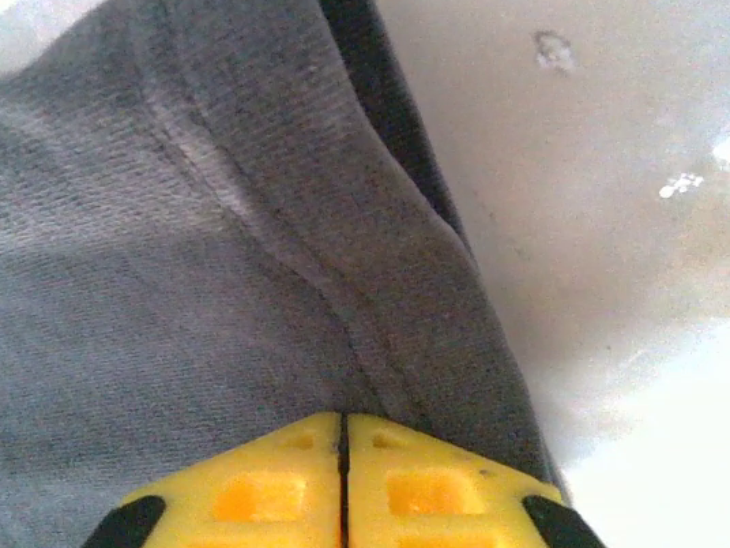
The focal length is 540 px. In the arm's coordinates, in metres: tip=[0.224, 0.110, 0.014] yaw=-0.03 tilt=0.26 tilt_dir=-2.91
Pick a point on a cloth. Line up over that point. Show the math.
Cloth: at (180, 258)
Where the gripper would land: (354, 414)
Offset right in the image ≈ -0.029 m
Offset up in the image ≈ 0.030 m
Image right, in the arm's axes = (cos(yaw), sin(yaw)) = (cos(-0.03), sin(-0.03)) = (1.000, -0.030)
Image up, in the arm's axes = (-sin(yaw), cos(yaw)) = (0.030, 1.000)
Move = offset right × image right + offset up × image up = -0.029 × (1.000, -0.030) + 0.030 × (0.030, 1.000) = (-0.028, 0.031) m
New position = tip + move = (0.224, 0.110) + (-0.028, 0.031) = (0.196, 0.141) m
Distance to move = √((-0.028)² + 0.031²) = 0.042 m
Lined up to begin with (within 0.02 m)? 0.042 ≥ 0.02, so no
